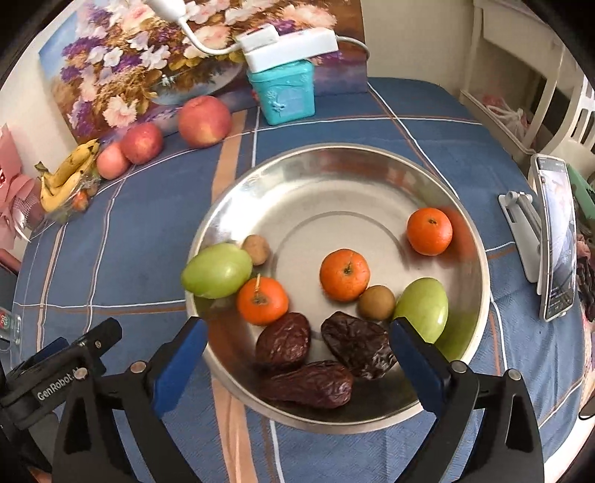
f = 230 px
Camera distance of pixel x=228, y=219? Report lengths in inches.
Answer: roughly 7.5 in
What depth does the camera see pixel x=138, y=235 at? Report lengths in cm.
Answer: roughly 22.8 cm
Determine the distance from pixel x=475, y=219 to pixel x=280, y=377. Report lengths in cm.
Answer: roughly 22.8 cm
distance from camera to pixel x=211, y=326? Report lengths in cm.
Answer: roughly 15.0 cm
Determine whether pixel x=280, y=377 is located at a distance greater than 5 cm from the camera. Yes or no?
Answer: yes
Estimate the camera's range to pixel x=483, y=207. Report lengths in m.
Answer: roughly 0.182 m
